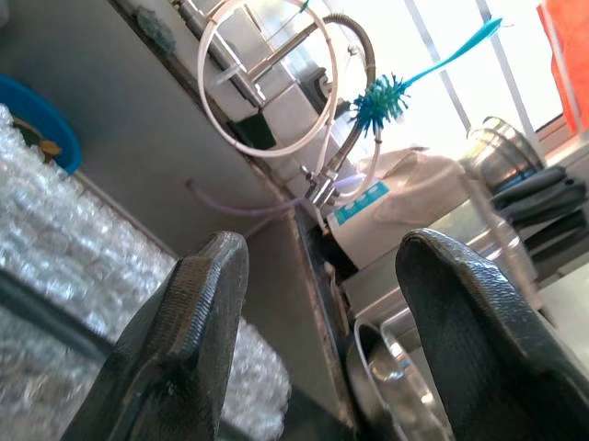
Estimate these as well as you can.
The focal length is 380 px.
**Could you estimate how far the spot at (434, 200) is from the camera? I need it in cm. Tell me briefly.**
That's 56.7 centimetres.

**From where this photo was taken, how far away is the spot at (416, 26)? I need it in cm. Tell me briefly.**
Approximately 60.9 centimetres.

**Under 77 centimetres from the camera, the spot at (119, 53)? Return a boolean.**
true

**Depth check: which is nearer the camera, the spot at (331, 308) or the spot at (24, 322)? Tell me briefly.**
The spot at (24, 322) is in front.

**How much distance separates the camera from the spot at (393, 408)? I need it in cm. Tell me briefly.**
I'd say 37.3 centimetres.

